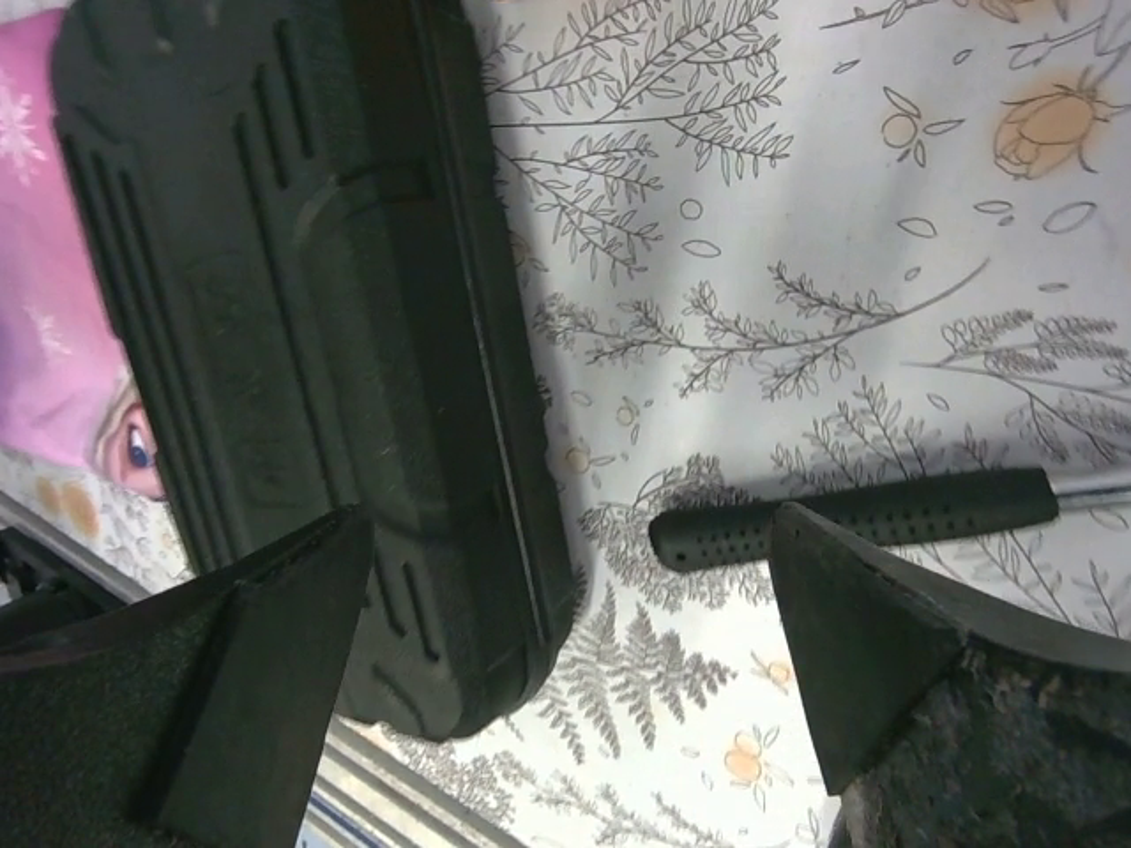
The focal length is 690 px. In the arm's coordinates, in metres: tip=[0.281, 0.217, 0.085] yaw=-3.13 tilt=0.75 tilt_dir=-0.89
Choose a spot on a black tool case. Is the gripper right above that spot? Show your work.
Black tool case: pixel (280, 159)
Spot straight below the gripper: (698, 426)
Error right in the picture ~ -0.091 m
Error up in the picture ~ 0.076 m
Picture right, in the arm's axes = (cos(yaw), sin(yaw)) = (cos(-3.13), sin(-3.13)) = (-1.000, -0.012)
Picture up, in the arm's axes = (-sin(yaw), cos(yaw)) = (0.012, -1.000)
Move = error right * picture right + error up * picture up = -0.091 * (-1.000, -0.012) + 0.076 * (0.012, -1.000) = (0.092, -0.075) m
New position = tip + move = (0.281, 0.217) + (0.092, -0.075) = (0.373, 0.142) m
Distance to move = sqrt(0.092**2 + (-0.075)**2) = 0.119 m
Lined up (within 0.02 m)? 0.119 >= 0.02, so no
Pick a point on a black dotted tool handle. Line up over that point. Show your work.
Black dotted tool handle: pixel (944, 507)
Spot straight below the gripper: (698, 426)
Error right in the picture ~ 0.070 m
Error up in the picture ~ -0.007 m
Picture right, in the arm's axes = (cos(yaw), sin(yaw)) = (cos(-3.13), sin(-3.13)) = (-1.000, -0.012)
Picture up, in the arm's axes = (-sin(yaw), cos(yaw)) = (0.012, -1.000)
Move = error right * picture right + error up * picture up = 0.070 * (-1.000, -0.012) + (-0.007) * (0.012, -1.000) = (-0.070, 0.006) m
New position = tip + move = (0.281, 0.217) + (-0.070, 0.006) = (0.211, 0.223) m
Distance to move = sqrt((-0.070)**2 + 0.006**2) = 0.070 m
Lined up before the move (within 0.02 m)? 0.070 >= 0.02, so no
